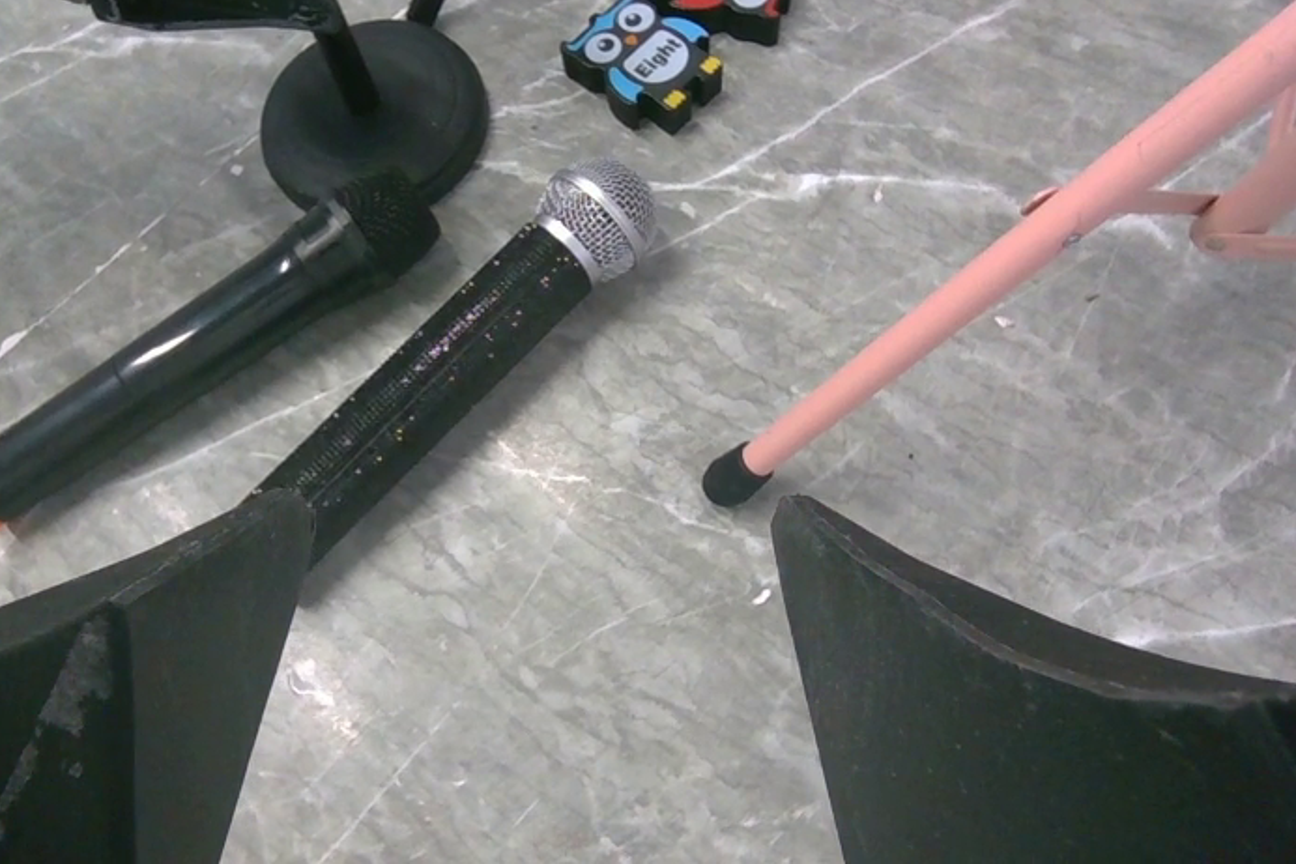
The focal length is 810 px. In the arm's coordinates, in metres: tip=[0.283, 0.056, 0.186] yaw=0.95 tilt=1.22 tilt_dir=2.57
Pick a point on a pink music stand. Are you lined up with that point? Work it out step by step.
Pink music stand: pixel (1259, 77)
Where the gripper would land, going straight down: (615, 615)
Gap right in the image ≈ 0.151 m
Gap up in the image ≈ 0.091 m
Image right, in the arm's axes = (cos(yaw), sin(yaw)) = (cos(0.95), sin(0.95)) = (0.582, 0.813)
Image up, in the arm's axes = (-sin(yaw), cos(yaw)) = (-0.813, 0.582)
Move = gap right × image right + gap up × image up = 0.151 × (0.582, 0.813) + 0.091 × (-0.813, 0.582) = (0.014, 0.176) m
Target = tip + move = (0.283, 0.056) + (0.014, 0.176) = (0.297, 0.232) m
Distance to move = √(0.014² + 0.176²) = 0.177 m
Lined up (within 0.02 m)? 0.177 ≥ 0.02, so no
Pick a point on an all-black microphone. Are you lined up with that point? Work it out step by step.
All-black microphone: pixel (361, 236)
Where the gripper would land, going straight down: (615, 615)
Gap right in the image ≈ -0.100 m
Gap up in the image ≈ 0.150 m
Image right, in the arm's axes = (cos(yaw), sin(yaw)) = (cos(0.95), sin(0.95)) = (0.582, 0.813)
Image up, in the arm's axes = (-sin(yaw), cos(yaw)) = (-0.813, 0.582)
Move = gap right × image right + gap up × image up = -0.100 × (0.582, 0.813) + 0.150 × (-0.813, 0.582) = (-0.180, 0.006) m
Target = tip + move = (0.283, 0.056) + (-0.180, 0.006) = (0.103, 0.062) m
Distance to move = √((-0.180)² + 0.006²) = 0.180 m
Lined up (within 0.02 m)? 0.180 ≥ 0.02, so no
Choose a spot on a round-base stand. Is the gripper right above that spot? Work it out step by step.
Round-base stand: pixel (328, 144)
Where the gripper would land, going straight down: (615, 615)
Gap right in the image ≈ -0.132 m
Gap up in the image ≈ 0.218 m
Image right, in the arm's axes = (cos(yaw), sin(yaw)) = (cos(0.95), sin(0.95)) = (0.582, 0.813)
Image up, in the arm's axes = (-sin(yaw), cos(yaw)) = (-0.813, 0.582)
Move = gap right × image right + gap up × image up = -0.132 × (0.582, 0.813) + 0.218 × (-0.813, 0.582) = (-0.254, 0.020) m
Target = tip + move = (0.283, 0.056) + (-0.254, 0.020) = (0.029, 0.076) m
Distance to move = √((-0.254)² + 0.020²) = 0.255 m
Lined up (within 0.02 m)? 0.255 ≥ 0.02, so no
